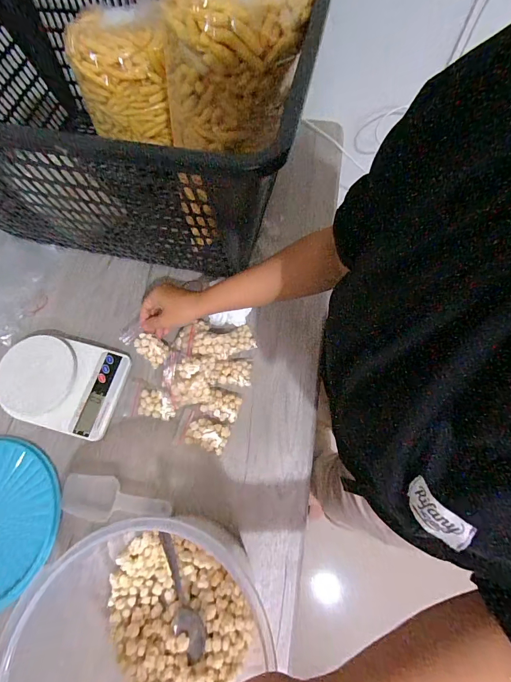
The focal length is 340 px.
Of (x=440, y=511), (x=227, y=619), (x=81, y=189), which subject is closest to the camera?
(x=440, y=511)

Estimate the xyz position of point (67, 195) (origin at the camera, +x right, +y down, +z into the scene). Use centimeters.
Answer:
(-30.2, -23.3, 53.1)

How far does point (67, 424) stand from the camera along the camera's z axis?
0.490 metres

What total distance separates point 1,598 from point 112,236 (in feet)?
1.699

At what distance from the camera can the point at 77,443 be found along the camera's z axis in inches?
19.18

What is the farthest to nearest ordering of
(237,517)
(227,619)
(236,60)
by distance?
(237,517) → (227,619) → (236,60)

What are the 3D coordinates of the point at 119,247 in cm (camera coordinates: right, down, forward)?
(-23.5, -16.2, 57.7)

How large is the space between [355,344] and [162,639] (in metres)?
0.413

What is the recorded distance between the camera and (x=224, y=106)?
35.7cm

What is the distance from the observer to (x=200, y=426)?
1.612 feet

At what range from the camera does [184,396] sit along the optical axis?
48.5cm

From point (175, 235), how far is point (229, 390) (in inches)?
10.25

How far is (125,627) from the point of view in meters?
0.411

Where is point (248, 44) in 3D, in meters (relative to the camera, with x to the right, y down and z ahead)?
(-0.007, -0.271, 0.299)

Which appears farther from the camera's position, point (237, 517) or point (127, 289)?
point (127, 289)

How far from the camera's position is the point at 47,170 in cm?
50.2

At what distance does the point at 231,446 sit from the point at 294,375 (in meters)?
0.139

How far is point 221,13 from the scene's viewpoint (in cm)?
28.5

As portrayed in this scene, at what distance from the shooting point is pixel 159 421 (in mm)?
512

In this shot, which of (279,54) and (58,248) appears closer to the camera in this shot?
(279,54)

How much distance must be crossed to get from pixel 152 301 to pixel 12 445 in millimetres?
288

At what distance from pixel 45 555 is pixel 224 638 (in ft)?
0.802

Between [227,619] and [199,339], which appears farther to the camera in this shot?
[199,339]
